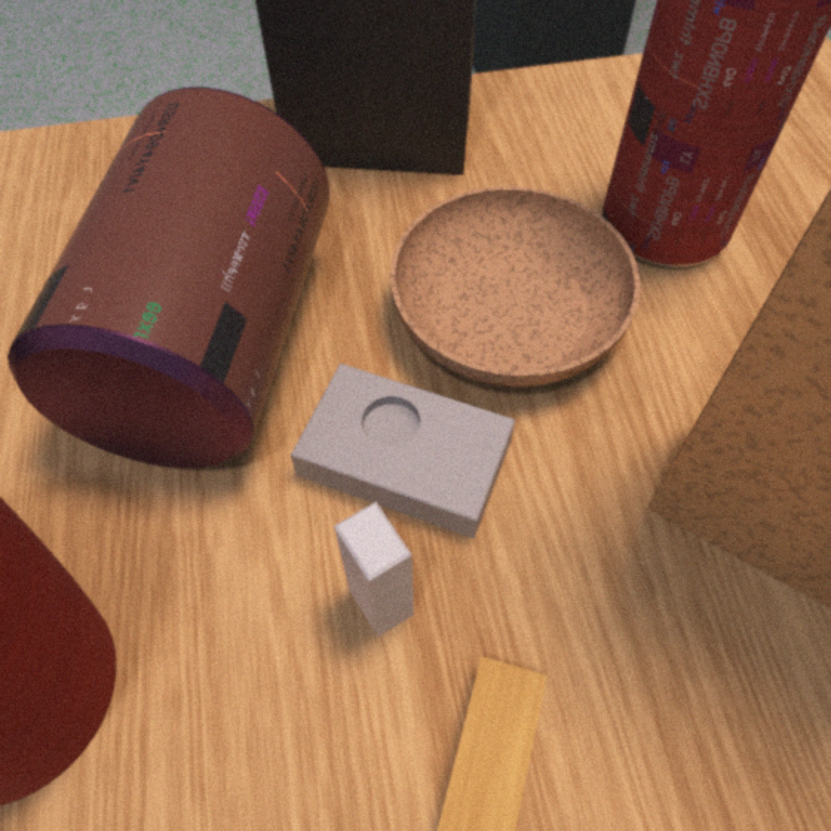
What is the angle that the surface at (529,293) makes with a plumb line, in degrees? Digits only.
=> 90
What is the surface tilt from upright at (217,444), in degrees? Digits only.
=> 0
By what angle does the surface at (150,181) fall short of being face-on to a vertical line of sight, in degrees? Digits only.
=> 7
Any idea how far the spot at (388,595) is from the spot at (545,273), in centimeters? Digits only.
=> 15.4
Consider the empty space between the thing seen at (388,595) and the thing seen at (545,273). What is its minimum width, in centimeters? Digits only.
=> 6.9
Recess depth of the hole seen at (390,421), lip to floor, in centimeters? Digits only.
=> 0.5
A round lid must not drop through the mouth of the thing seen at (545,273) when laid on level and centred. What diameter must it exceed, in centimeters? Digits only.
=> 8.6
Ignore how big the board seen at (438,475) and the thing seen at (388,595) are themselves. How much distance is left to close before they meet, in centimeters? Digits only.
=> 2.0
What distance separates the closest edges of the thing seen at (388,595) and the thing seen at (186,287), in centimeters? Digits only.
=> 4.9
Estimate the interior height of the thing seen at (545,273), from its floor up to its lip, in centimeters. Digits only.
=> 1.9
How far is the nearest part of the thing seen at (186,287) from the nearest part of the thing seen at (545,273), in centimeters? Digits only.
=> 2.8
